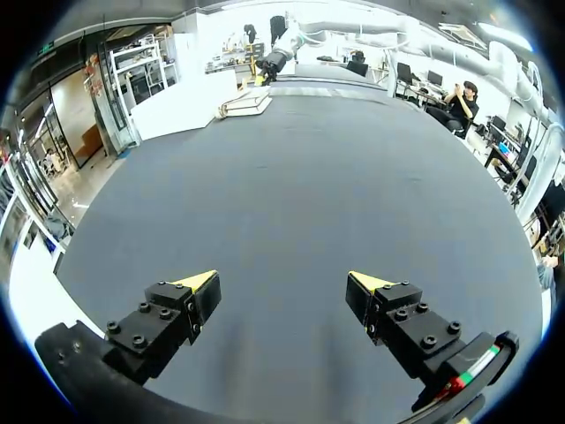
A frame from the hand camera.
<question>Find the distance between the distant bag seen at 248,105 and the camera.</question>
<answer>22.0 inches</answer>
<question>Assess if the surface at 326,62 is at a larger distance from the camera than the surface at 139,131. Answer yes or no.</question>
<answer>yes</answer>
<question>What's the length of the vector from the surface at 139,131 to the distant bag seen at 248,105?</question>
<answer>17.5 inches</answer>
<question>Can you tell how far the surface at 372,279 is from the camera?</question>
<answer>3.6 inches</answer>
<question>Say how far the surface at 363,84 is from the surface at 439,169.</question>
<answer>42.9 inches</answer>
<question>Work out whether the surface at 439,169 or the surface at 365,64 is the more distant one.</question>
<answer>the surface at 365,64</answer>
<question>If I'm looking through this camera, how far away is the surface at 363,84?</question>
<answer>41.2 inches</answer>
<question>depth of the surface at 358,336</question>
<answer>6.2 inches</answer>
